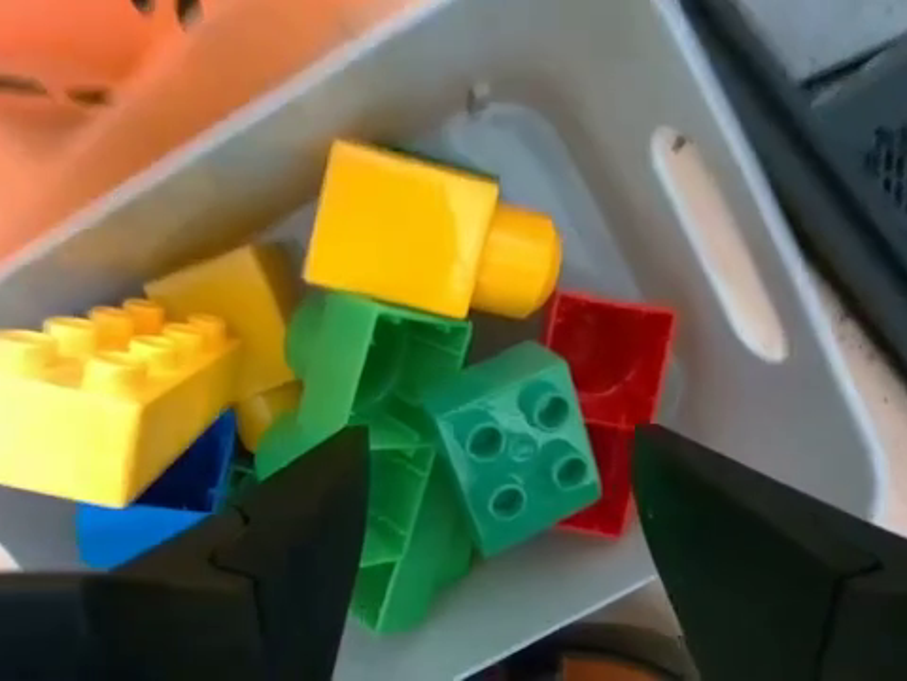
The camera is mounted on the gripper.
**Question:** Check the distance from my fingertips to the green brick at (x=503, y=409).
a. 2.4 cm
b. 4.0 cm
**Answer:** a. 2.4 cm

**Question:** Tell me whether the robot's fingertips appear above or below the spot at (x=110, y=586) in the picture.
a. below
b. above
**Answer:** b. above

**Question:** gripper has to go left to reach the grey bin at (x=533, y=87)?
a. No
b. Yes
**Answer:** a. No

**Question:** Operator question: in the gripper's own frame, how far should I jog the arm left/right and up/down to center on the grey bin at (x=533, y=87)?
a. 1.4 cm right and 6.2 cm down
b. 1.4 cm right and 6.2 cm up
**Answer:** b. 1.4 cm right and 6.2 cm up

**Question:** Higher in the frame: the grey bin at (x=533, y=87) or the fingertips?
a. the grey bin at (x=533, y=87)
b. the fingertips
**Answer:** a. the grey bin at (x=533, y=87)

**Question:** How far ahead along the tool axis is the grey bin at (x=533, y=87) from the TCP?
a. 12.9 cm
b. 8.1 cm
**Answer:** b. 8.1 cm

